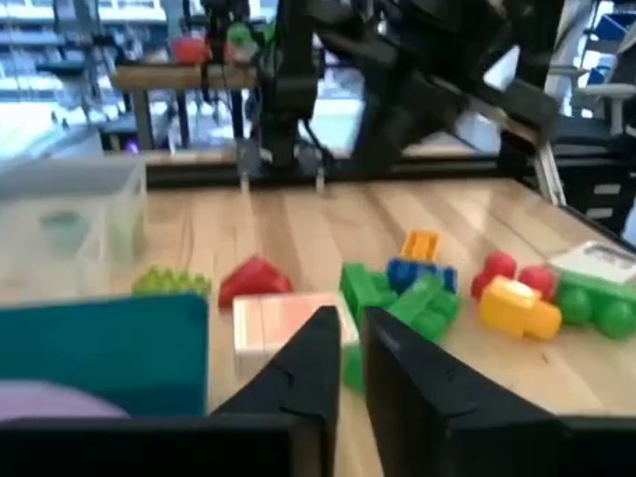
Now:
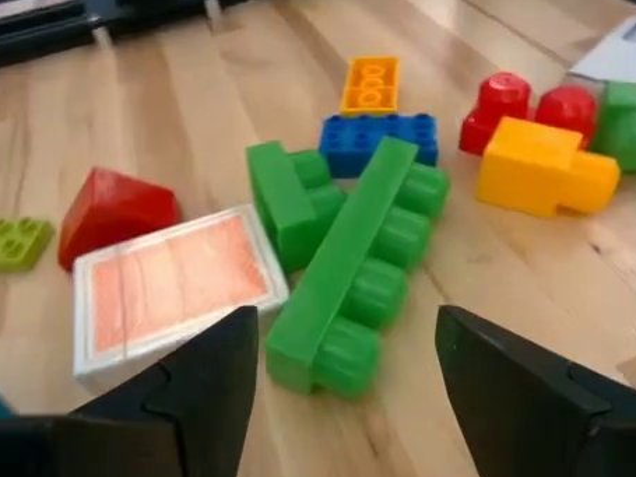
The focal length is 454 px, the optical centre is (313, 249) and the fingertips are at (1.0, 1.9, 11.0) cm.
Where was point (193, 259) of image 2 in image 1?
[304, 311]
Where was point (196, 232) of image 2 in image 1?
[307, 298]
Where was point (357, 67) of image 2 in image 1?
[413, 235]
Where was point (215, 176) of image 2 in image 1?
[314, 275]
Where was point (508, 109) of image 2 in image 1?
[501, 272]
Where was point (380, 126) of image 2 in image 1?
[423, 269]
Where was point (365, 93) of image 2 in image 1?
[416, 250]
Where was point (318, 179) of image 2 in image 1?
[383, 287]
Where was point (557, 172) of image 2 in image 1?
[523, 309]
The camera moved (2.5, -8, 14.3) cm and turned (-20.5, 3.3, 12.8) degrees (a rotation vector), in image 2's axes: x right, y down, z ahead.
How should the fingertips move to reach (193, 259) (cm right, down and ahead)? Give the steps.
In image 1: (304, 311)
Lens distortion: small
Corrected for the turn = (304, 311) rotated by (20.5, -3.3, -12.8) degrees = (273, 151)
Disparity in y = 151 - 259 = -108 px
Pixels from centre = 151 - 249 = -98 px
Depth = (focal length × move down - pixels from centre × move ahead) / disparity = (454 × (-8) - (-98) × 14.3) / (-108) = (-3632 - (-1401.4)) / (-108) = -2230.6 / (-108) = 20.7 cm
Right of the camera = (x - centre x) × depth / focal length = (193 - 313) × 20.7 / 454 = -5.5 cm
Down from the camera = (y - centre y) × depth / focal length = (259 - 249) × 20.7 / 454 = 0.5 cm
Offset = (right, down, depth) - fingertips = (-5.5, 0.5, 20.7) - (1.0, 1.9, 11.0) = (-6.5, -1.4, 9.7) cm
If I closed now, would that point be between the fingertips? no
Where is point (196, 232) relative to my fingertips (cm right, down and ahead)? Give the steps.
In image 1: (307, 298)
Lens distortion: small
Corrected for the turn = (307, 298) rotated by (20.5, -3.3, -12.8) degrees = (273, 137)
Disparity in y = 137 - 232 = -95 px
Pixels from centre = 137 - 249 = -112 px
Depth = (focal length × move down - pixels from centre × move ahead) / disparity = (454 × (-8) - (-112) × 14.3) / (-95) = (-3632 - (-1601.6)) / (-95) = -2030.4 / (-95) = 21.4 cm
Right of the camera = (x - centre x) × depth / focal length = (196 - 313) × 21.4 / 454 = -5.5 cm
Down from the camera = (y - centre y) × depth / focal length = (232 - 249) × 21.4 / 454 = -0.8 cm
Offset = (right, down, depth) - fingertips = (-5.5, -0.8, 21.4) - (1.0, 1.9, 11.0) = (-6.5, -2.7, 10.4) cm
If I closed now, would that point be between the fingertips? no
